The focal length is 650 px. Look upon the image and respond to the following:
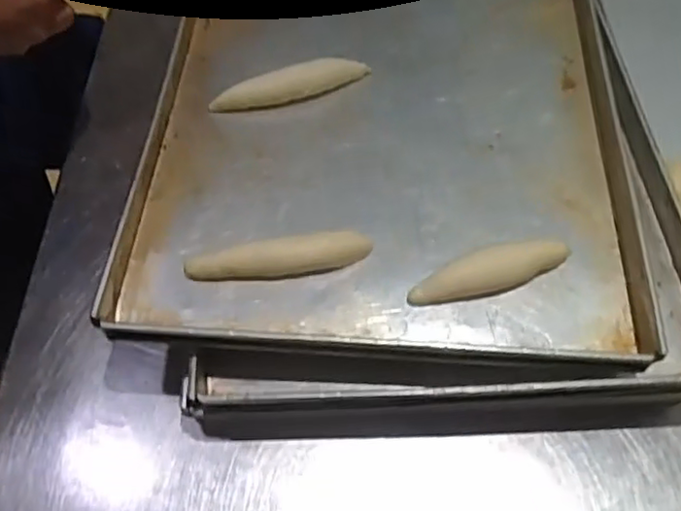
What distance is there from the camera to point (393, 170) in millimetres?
531

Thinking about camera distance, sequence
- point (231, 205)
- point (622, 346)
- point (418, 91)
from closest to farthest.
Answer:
point (622, 346), point (231, 205), point (418, 91)

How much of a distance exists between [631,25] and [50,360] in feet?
2.212

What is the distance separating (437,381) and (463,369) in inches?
0.80

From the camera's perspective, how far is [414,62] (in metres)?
0.584

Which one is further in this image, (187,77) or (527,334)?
(187,77)

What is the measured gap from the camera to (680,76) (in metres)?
0.699

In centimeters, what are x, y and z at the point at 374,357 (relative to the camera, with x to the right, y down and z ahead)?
(2.4, 7.2, 46.4)

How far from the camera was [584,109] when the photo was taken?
1.840ft

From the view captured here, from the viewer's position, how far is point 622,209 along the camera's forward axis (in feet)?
1.622

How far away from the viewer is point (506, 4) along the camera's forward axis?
2.002ft

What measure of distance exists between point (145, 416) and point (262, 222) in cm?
17.0

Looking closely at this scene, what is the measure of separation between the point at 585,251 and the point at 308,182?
0.730 feet

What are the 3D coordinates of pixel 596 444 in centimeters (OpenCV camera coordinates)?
(19.1, 14.1, 48.2)

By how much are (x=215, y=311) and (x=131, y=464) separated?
129 mm

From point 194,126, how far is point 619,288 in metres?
0.360

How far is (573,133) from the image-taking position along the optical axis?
1.800ft

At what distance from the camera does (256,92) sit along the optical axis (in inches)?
21.86

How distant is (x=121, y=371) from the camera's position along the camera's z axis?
0.506 meters

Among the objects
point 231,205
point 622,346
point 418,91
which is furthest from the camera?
point 418,91

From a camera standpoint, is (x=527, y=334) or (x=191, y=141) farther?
(x=191, y=141)

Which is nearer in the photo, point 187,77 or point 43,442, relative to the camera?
point 43,442

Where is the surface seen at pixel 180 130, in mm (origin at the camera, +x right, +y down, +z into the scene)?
(-134, -104, 545)
